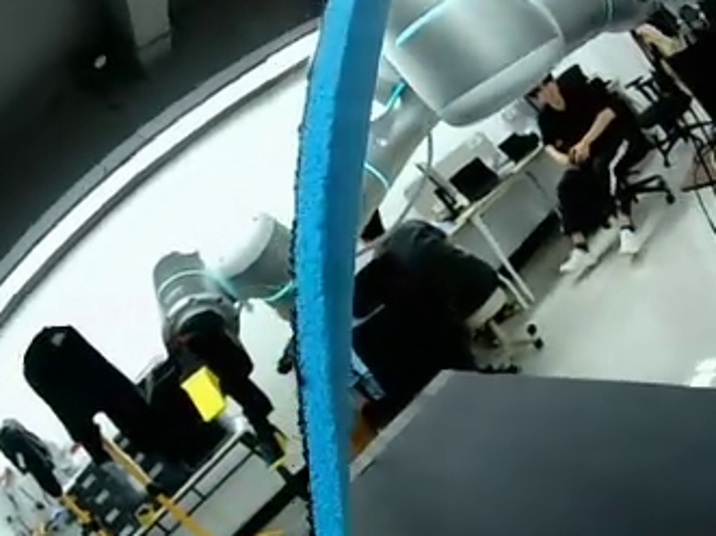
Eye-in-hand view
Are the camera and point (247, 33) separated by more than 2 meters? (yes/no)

Yes.

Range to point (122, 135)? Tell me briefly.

Estimated at 2.82 meters.

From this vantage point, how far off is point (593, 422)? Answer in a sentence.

The depth is 0.51 meters.

